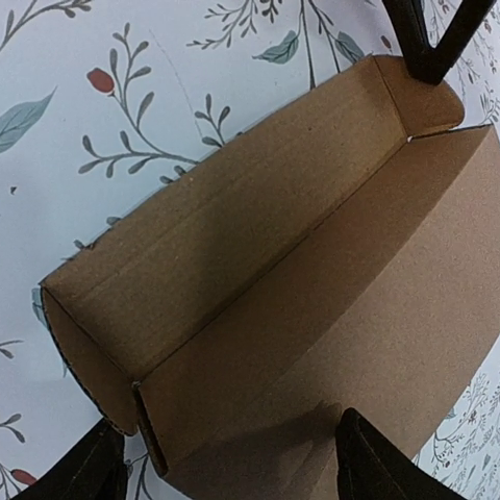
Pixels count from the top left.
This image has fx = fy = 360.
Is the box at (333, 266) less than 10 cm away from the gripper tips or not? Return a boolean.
True

